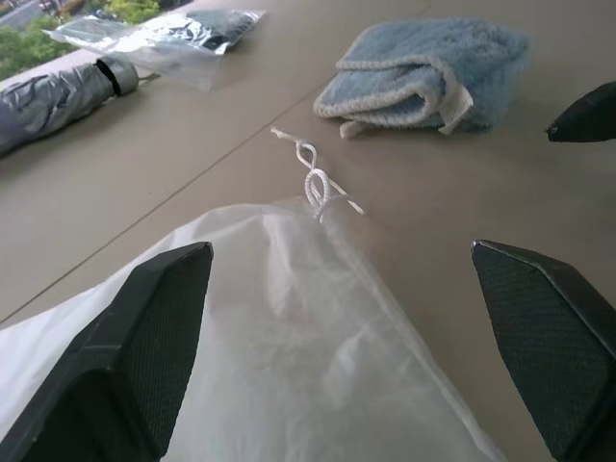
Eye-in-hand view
Weighing the spot at (36, 190) against the spot at (97, 282) for camera distance, the nearer is the spot at (97, 282).
Weighing the spot at (456, 83) against the spot at (209, 156) for camera distance, the nearer is the spot at (456, 83).
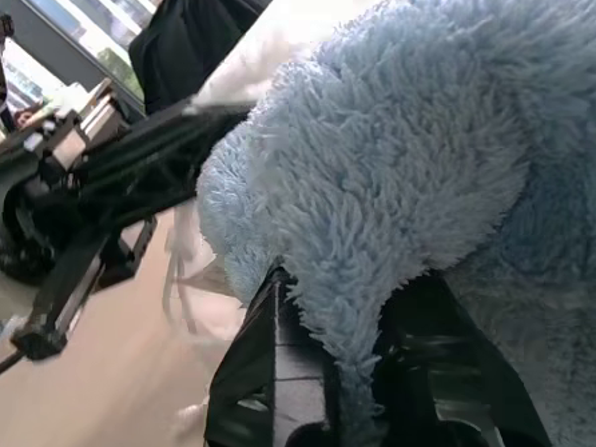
Weighing the spot at (352, 435) against the spot at (565, 400) for camera distance, the nearer is the spot at (352, 435).
Weighing the spot at (565, 120) against the spot at (144, 371) for camera distance, the nearer is the spot at (565, 120).
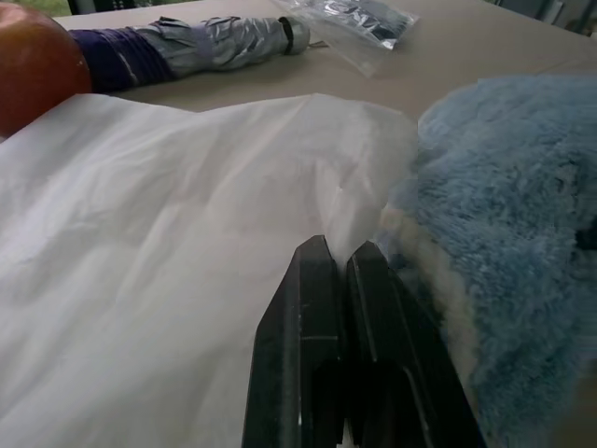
Weighing the spot at (498, 110) against the spot at (374, 320) for camera distance, the nearer is the spot at (374, 320).
Weighing the spot at (472, 138) against the spot at (567, 262) for camera distance, the nearer is the spot at (567, 262).
